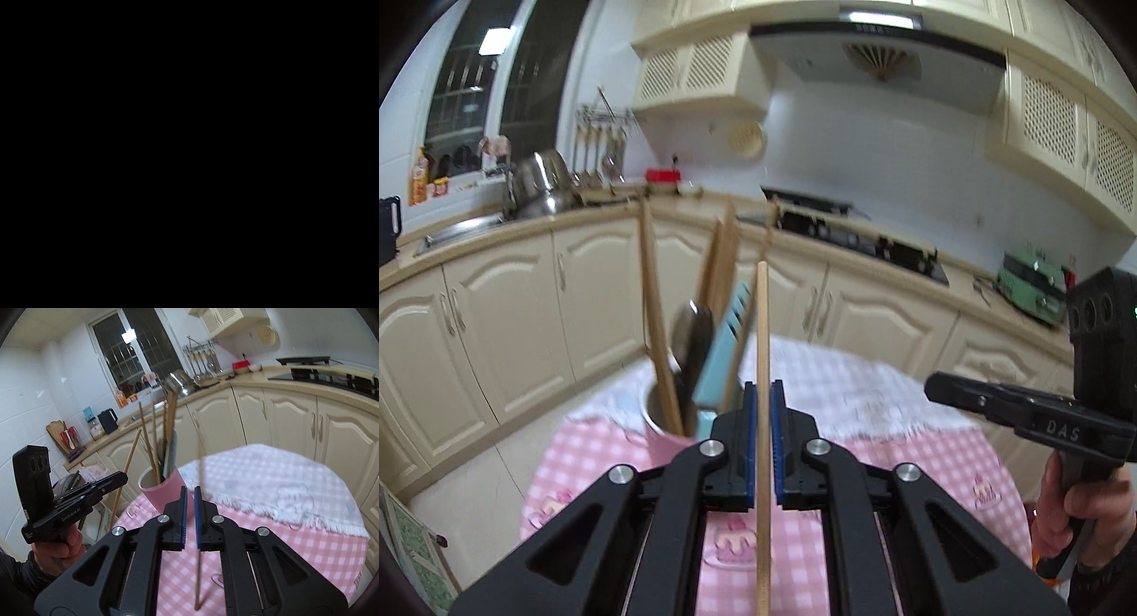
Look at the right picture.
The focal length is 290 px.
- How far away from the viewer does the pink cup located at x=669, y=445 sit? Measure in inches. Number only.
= 6.4
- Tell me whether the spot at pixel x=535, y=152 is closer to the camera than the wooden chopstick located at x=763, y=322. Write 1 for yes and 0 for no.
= 0
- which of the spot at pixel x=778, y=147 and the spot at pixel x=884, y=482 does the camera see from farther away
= spot at pixel x=778, y=147
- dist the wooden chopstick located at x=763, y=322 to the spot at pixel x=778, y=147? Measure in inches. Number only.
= 57.1
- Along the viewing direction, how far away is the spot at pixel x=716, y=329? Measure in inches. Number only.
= 8.8
